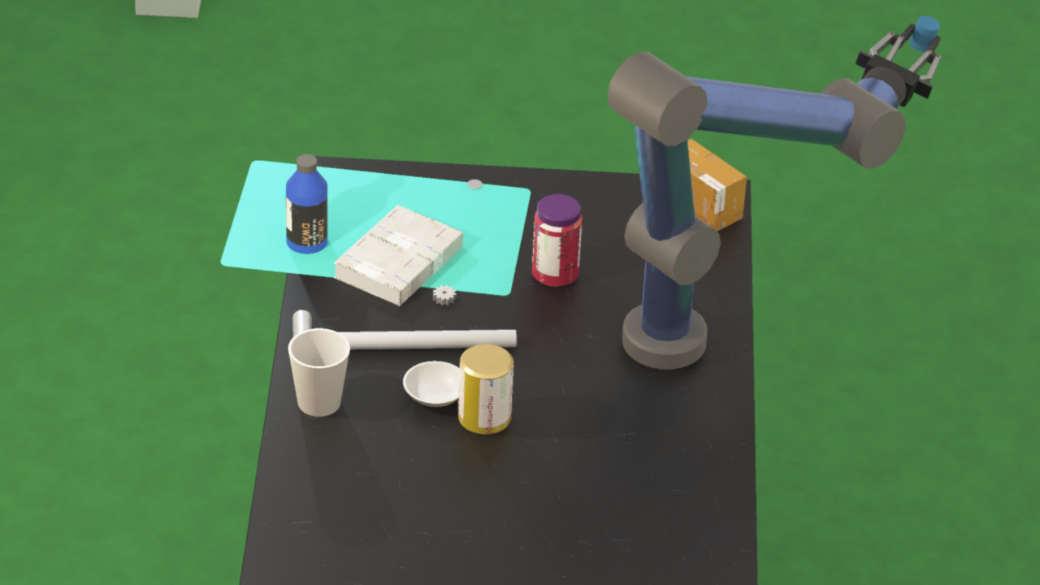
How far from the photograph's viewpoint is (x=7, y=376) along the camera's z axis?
5976 millimetres

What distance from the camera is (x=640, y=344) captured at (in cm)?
487.2

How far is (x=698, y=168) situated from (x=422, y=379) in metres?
0.59

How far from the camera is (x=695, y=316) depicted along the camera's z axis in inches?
193.90

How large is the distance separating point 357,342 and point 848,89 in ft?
2.58

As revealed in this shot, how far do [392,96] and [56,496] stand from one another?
4.253ft

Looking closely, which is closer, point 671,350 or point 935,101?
point 671,350

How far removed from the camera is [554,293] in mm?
5010

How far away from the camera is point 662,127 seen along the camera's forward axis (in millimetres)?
4565

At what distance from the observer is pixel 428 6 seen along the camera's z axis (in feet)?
22.70

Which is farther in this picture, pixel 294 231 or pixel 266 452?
pixel 294 231

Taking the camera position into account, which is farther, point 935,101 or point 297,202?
point 935,101

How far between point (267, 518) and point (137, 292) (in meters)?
1.63

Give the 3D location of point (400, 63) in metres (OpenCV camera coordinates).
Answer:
(-0.237, -0.454, 6.758)

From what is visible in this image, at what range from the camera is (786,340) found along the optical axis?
6.13m

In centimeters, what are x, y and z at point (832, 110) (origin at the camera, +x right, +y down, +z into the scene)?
(43.4, -25.3, 472.0)

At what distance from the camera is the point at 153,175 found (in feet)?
21.15

